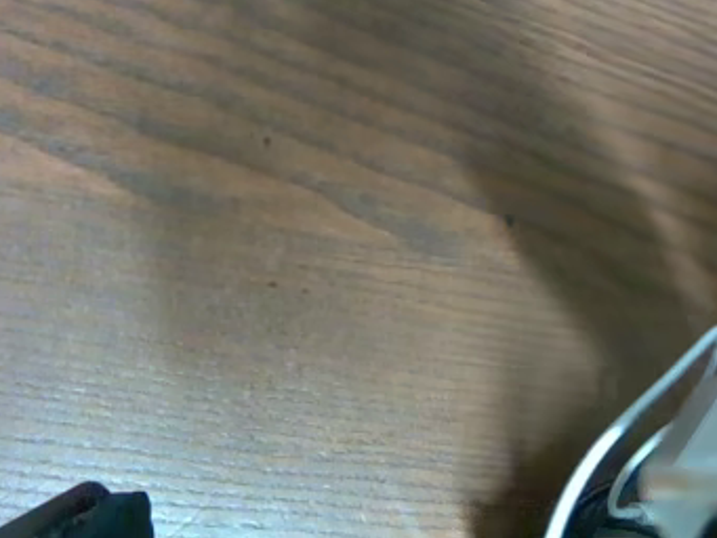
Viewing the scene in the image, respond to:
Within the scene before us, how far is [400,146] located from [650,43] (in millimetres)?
119

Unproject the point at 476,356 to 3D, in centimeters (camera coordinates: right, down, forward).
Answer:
(4.3, 3.1, 24.3)

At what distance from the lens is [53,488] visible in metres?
0.21

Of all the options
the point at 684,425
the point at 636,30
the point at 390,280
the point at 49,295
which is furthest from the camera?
the point at 636,30

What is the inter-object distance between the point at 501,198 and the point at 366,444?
0.329 feet

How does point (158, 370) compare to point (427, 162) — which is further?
point (427, 162)

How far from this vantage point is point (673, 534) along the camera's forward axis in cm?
17.8

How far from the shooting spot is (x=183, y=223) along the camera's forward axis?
0.744 feet

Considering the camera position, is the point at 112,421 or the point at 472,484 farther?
the point at 472,484

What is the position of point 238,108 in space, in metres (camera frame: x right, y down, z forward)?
(-0.038, -0.053, 0.232)

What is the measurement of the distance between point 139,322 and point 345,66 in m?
0.11

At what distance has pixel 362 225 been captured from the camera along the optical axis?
0.781ft

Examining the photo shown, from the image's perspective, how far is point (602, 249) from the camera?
0.26m

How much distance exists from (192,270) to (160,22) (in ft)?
0.26

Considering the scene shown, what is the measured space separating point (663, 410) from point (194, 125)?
20.3 cm

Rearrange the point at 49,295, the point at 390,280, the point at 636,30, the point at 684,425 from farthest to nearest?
1. the point at 636,30
2. the point at 390,280
3. the point at 49,295
4. the point at 684,425

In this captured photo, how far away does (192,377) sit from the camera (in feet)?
0.73

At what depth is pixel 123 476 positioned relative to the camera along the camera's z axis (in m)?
0.22

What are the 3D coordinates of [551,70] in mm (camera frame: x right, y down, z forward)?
(75, -77, 257)

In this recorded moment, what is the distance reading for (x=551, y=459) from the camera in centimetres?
24.6

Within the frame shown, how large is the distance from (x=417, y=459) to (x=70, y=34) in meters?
0.18

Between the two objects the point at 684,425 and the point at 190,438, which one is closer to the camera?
the point at 684,425

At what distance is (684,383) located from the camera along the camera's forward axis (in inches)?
10.20
